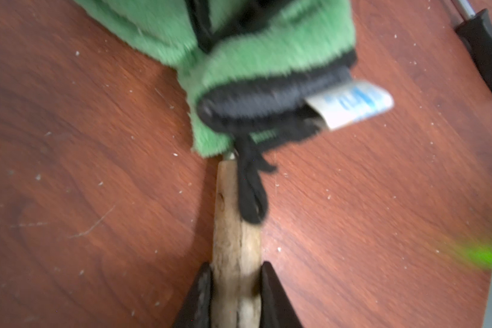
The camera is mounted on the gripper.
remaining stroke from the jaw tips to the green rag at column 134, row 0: 4 centimetres
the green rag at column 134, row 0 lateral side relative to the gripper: left
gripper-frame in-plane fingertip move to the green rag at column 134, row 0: 4 centimetres to the left, 10 centimetres up
